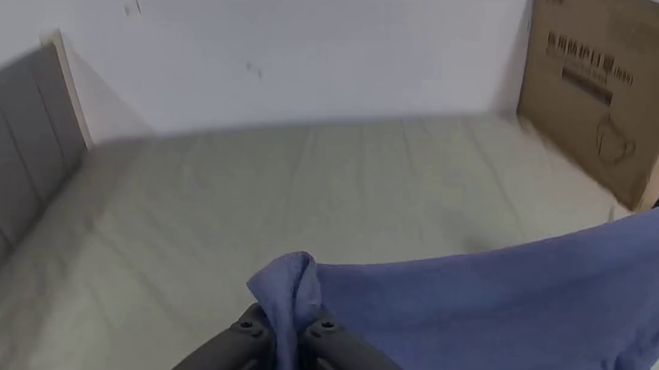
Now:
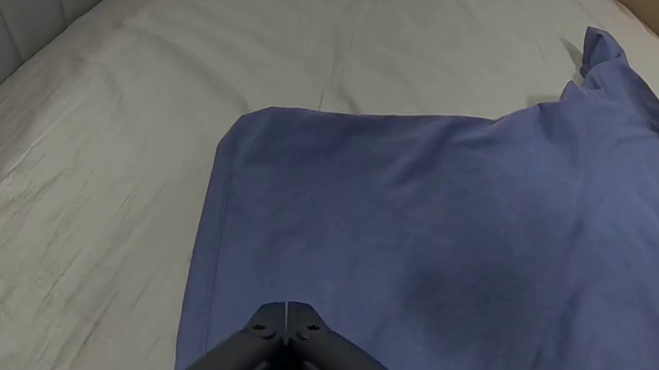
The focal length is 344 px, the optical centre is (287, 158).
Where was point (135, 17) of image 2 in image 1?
[101, 217]
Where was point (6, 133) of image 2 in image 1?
[21, 329]
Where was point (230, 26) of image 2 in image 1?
[177, 240]
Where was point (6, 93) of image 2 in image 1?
[7, 283]
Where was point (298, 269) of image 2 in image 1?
out of view
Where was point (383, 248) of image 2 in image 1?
out of view
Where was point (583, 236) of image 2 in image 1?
out of view
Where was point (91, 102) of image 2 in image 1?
[84, 312]
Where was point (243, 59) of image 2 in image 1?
[189, 280]
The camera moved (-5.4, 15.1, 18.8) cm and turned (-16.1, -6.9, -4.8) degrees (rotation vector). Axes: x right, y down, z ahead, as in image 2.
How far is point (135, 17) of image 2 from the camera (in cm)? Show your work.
Same point in image 1: (101, 217)
Lens distortion: too large to triangulate
Depth by eye: about 54.3 cm
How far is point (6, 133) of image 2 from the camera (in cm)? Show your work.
Same point in image 1: (21, 329)
Lens distortion: too large to triangulate
Depth by eye: about 34.3 cm
